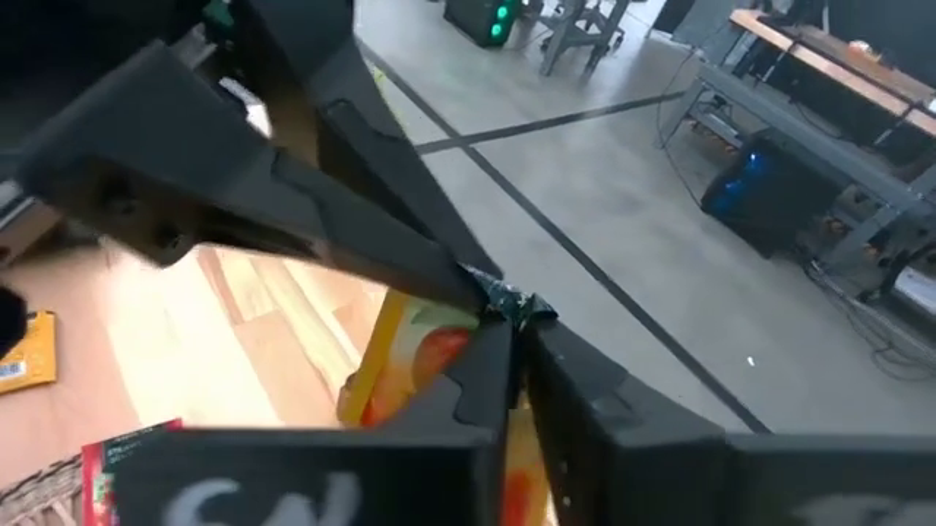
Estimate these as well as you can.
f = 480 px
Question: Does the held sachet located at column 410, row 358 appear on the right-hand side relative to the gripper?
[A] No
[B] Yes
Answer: [A]

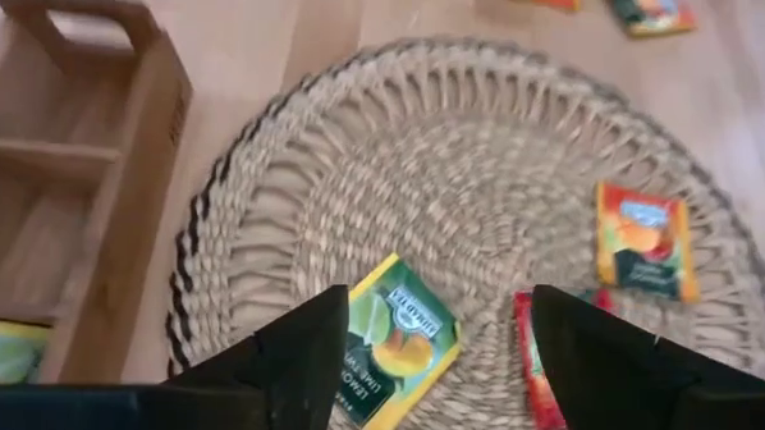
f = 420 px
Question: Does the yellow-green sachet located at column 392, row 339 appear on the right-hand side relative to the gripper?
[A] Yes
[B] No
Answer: [B]

